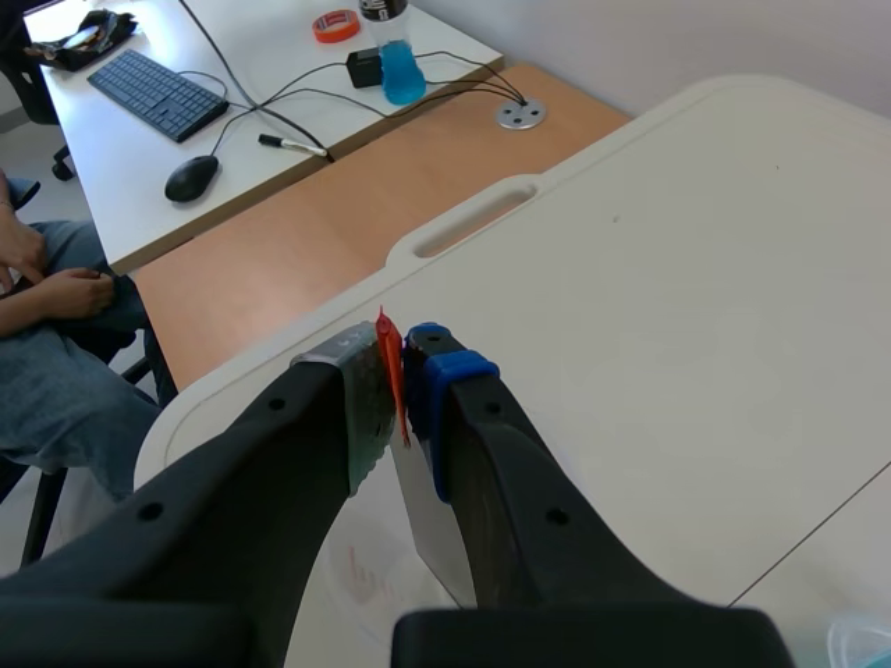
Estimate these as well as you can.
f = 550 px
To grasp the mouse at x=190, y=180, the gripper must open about 5.4 cm.
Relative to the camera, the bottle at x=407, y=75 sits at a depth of 84.0 cm.
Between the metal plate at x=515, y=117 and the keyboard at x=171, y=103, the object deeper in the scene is the keyboard.
